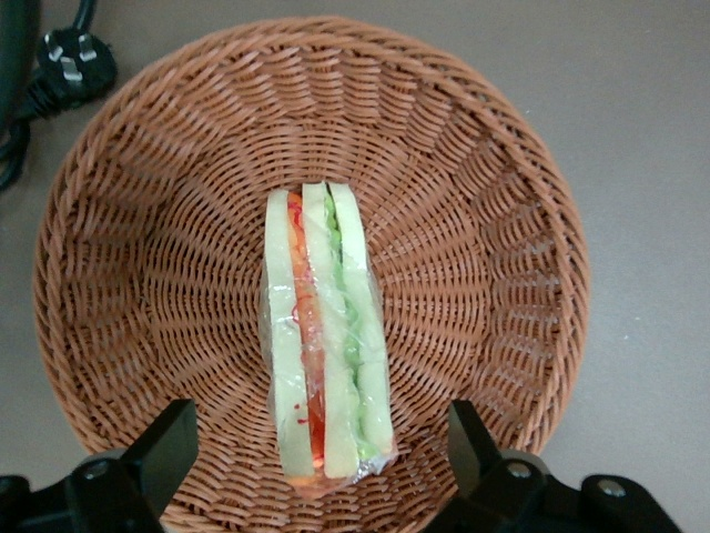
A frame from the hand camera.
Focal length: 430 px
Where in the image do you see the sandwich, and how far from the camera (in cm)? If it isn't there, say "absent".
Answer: x=323, y=347, 18.0 cm
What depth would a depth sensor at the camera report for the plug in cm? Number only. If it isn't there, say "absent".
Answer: 24.0
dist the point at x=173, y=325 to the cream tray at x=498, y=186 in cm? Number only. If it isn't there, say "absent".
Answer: absent
